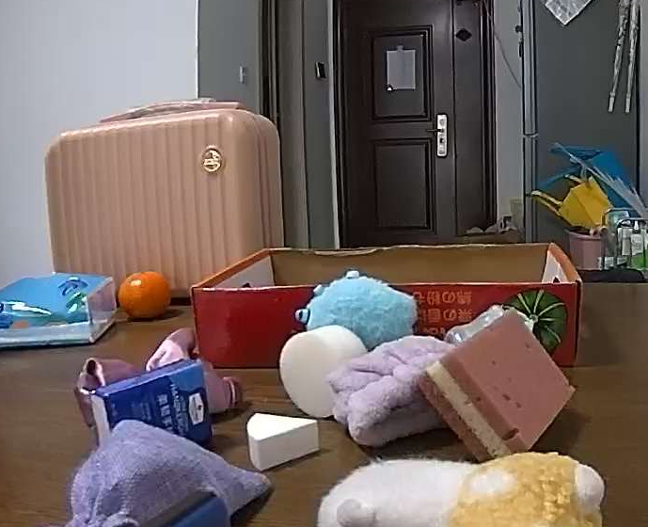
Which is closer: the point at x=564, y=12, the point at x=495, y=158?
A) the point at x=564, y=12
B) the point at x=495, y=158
A
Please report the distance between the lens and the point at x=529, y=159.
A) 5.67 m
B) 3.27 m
B
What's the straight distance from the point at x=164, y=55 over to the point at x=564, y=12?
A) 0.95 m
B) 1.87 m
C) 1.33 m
B
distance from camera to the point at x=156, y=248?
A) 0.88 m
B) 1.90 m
A
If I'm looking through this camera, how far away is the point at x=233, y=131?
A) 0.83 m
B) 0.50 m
A
